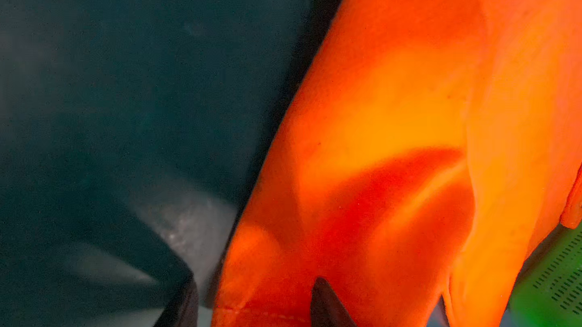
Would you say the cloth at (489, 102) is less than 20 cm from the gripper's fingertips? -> yes
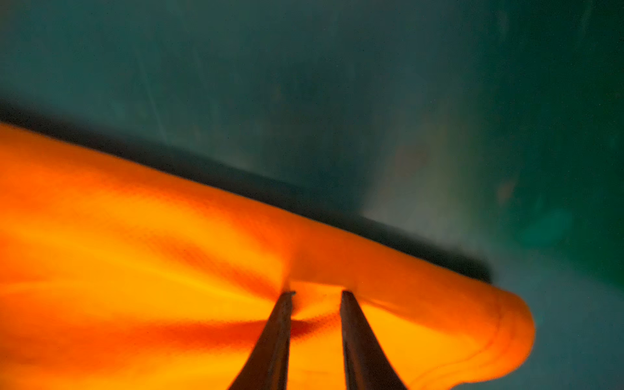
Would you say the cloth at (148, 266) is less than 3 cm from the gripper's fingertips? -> no
